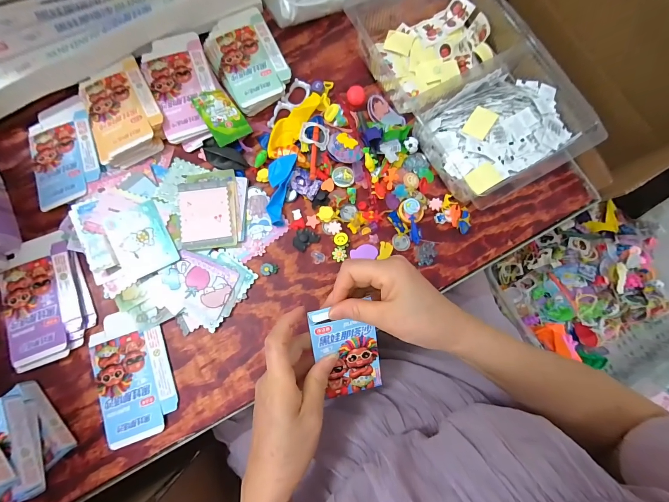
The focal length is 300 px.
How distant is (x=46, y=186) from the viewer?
394mm

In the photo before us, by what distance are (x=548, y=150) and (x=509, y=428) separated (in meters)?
0.342

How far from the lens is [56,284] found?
37.0cm

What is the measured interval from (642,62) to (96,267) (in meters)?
0.990

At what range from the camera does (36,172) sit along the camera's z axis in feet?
1.309

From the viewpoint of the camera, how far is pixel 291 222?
40.1 centimetres

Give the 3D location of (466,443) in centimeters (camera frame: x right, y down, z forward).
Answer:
(9.8, 14.4, 22.4)

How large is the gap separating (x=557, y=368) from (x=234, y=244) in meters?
0.374

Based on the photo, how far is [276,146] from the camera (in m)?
0.411

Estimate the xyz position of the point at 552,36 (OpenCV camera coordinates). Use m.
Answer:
(0.506, -0.498, 0.699)

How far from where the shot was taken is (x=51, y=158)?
0.403 metres

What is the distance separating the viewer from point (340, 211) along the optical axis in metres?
0.406

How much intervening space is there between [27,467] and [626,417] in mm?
557

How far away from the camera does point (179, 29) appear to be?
0.429 m

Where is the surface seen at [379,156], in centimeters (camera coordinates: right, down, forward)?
(6.3, -13.1, 41.7)

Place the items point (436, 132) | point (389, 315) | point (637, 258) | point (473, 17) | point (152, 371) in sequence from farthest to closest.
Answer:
1. point (637, 258)
2. point (473, 17)
3. point (436, 132)
4. point (152, 371)
5. point (389, 315)

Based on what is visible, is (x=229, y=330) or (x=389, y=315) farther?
(x=229, y=330)

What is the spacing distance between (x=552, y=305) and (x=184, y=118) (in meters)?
0.753

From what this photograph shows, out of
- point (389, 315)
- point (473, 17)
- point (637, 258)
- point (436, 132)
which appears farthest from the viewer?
point (637, 258)

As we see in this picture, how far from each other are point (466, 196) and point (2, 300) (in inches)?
22.98

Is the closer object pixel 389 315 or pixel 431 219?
pixel 389 315

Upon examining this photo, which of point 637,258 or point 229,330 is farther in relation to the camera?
point 637,258

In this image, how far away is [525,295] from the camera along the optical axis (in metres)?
0.649
